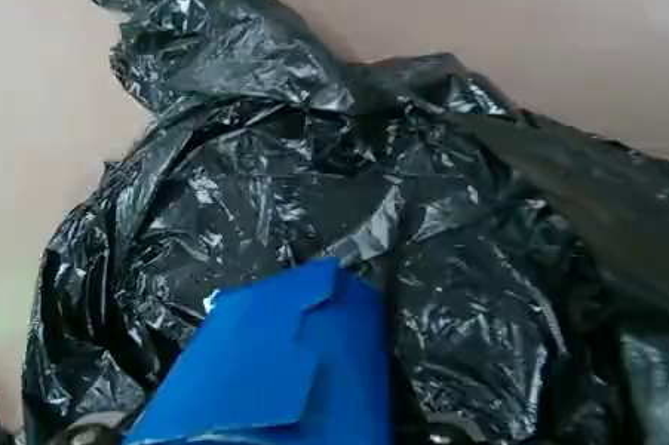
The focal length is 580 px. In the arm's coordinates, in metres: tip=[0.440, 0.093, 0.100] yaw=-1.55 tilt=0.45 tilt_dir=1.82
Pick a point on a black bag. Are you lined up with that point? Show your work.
Black bag: pixel (579, 289)
Going straight down, the gripper lands at: (408, 267)
Gap right in the image: about 0.066 m
Gap up in the image: about 0.006 m (measured parallel to the ground, though from here the point appears below the landing spot)
Image right, in the arm's axes = (cos(yaw), sin(yaw)) = (cos(-1.55), sin(-1.55)) = (0.021, -1.000)
Image up, in the arm's axes = (-sin(yaw), cos(yaw)) = (1.000, 0.021)
Move = gap right * image right + gap up * image up = 0.066 * (0.021, -1.000) + 0.006 * (1.000, 0.021) = (0.007, -0.066) m
New position = tip + move = (0.440, 0.093) + (0.007, -0.066) = (0.447, 0.027) m
Distance to move = sqrt(0.007^2 + (-0.066)^2) = 0.066 m
Lined up (within 0.02 m)? 0.066 >= 0.02, so no
